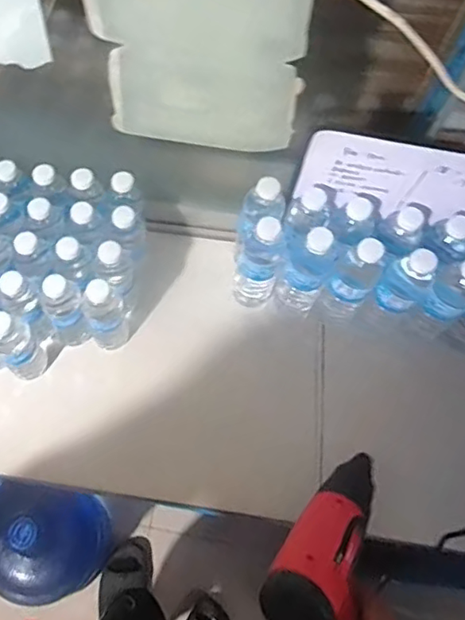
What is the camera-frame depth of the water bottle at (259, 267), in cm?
81.2
